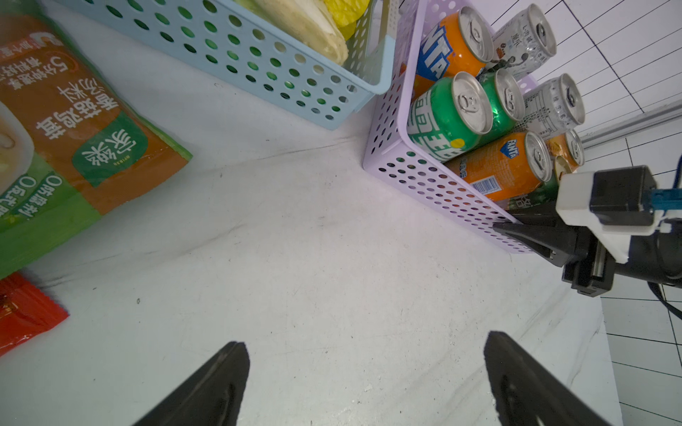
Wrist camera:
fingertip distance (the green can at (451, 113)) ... 213 millimeters
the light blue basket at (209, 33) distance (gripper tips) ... 207 millimeters
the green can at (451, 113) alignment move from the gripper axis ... Right by 93 millimeters, up by 66 millimeters
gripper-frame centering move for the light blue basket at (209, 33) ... Left by 99 millimeters, up by 118 millimeters
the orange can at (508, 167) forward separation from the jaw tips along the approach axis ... 192 millimeters
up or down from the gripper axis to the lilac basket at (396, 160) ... Up
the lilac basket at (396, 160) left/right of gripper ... Right
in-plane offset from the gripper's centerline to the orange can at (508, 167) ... Right by 169 millimeters, up by 13 millimeters
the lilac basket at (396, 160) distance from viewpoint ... 238 millimeters
